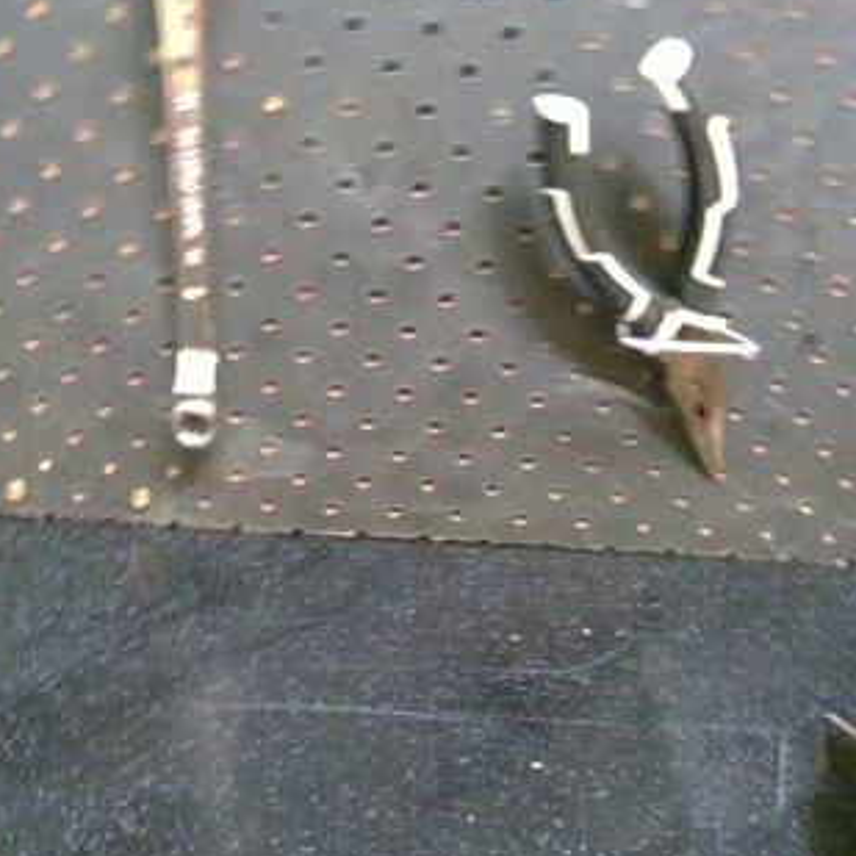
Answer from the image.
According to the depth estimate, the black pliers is 313 mm from the camera.
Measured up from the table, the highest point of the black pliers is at 174 mm.
